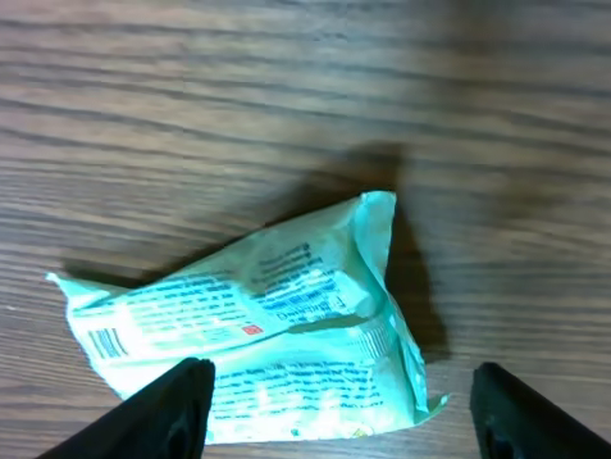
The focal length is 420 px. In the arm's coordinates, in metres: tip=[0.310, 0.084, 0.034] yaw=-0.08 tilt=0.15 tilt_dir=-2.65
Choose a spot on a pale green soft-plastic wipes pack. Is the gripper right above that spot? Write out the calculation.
Pale green soft-plastic wipes pack: pixel (279, 308)
Going straight down, the gripper lands at: (353, 318)
Offset right in the image: about -0.021 m
Offset up in the image: about 0.000 m
Image right, in the arm's axes = (cos(yaw), sin(yaw)) = (cos(-0.08), sin(-0.08)) = (0.997, -0.080)
Image up, in the arm's axes = (-sin(yaw), cos(yaw)) = (0.080, 0.997)
Move = offset right * image right + offset up * image up = -0.021 * (0.997, -0.080) + 0.000 * (0.080, 0.997) = (-0.021, 0.002) m
Goal = tip + move = (0.310, 0.084) + (-0.021, 0.002) = (0.289, 0.086) m
Length of the move = sqrt((-0.021)^2 + 0.002^2) = 0.021 m
Lined up (within 0.02 m)? 0.021 >= 0.02, so no
